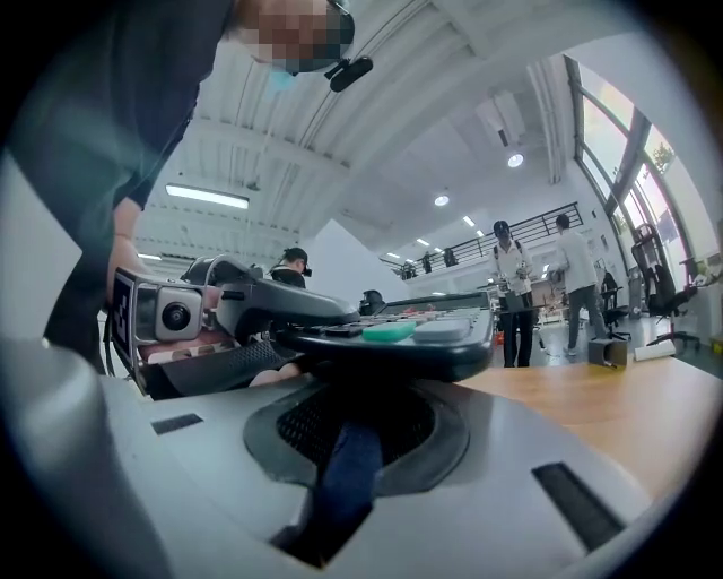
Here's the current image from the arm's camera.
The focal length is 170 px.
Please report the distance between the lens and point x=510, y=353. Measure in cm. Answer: About 109.4cm
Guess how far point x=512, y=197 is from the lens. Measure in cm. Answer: About 432.2cm
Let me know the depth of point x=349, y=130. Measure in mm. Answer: About 1440mm
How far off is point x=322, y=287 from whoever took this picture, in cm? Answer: About 326.7cm
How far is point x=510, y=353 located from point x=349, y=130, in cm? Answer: About 261.4cm
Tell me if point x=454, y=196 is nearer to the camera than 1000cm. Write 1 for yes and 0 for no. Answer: 1
